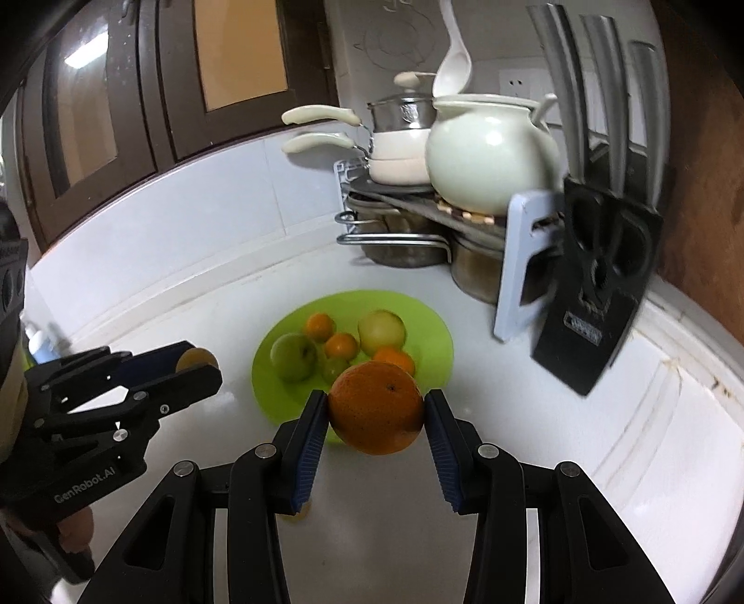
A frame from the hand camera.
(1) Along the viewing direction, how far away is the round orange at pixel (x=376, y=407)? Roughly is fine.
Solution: Roughly 10 centimetres.
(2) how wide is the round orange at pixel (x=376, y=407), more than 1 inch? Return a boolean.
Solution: True
